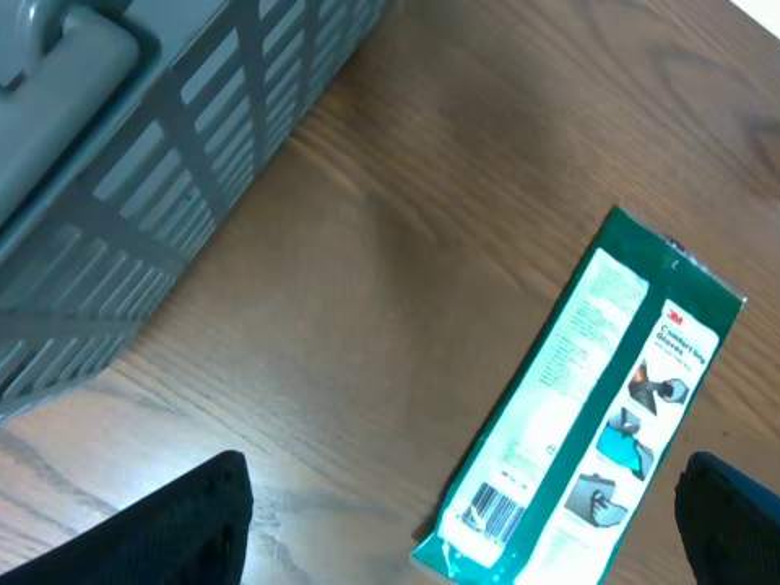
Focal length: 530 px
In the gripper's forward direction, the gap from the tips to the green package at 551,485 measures 20.5 cm.
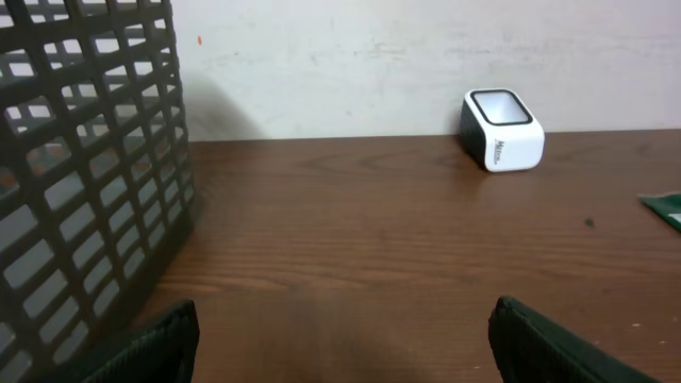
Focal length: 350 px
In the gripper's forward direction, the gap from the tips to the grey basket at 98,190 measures 13.1 cm.
